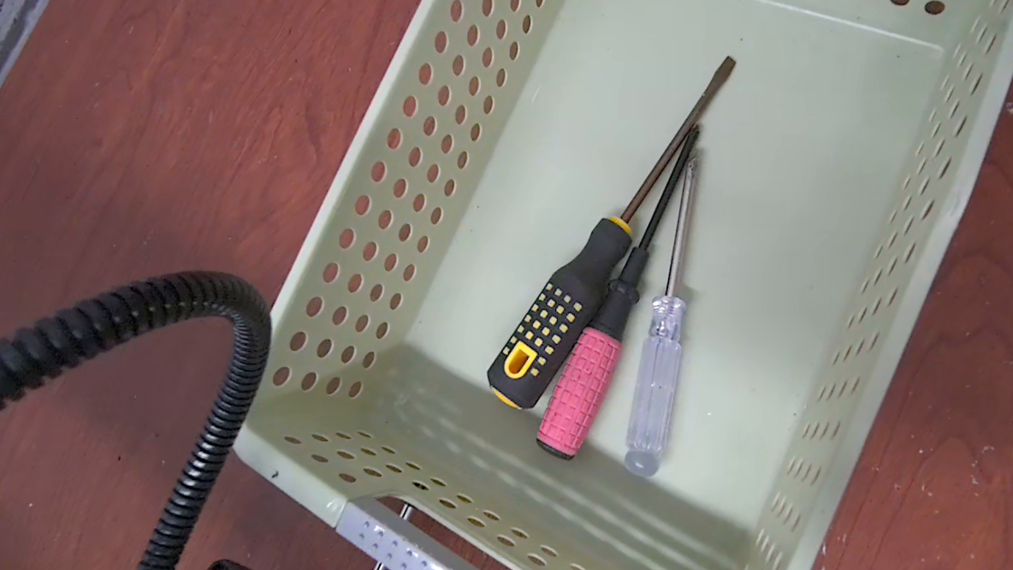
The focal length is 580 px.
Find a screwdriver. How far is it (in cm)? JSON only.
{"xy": [533, 355], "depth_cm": 25.6}
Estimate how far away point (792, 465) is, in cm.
22.7
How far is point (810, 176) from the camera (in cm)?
26.8
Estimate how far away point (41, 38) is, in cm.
41.1
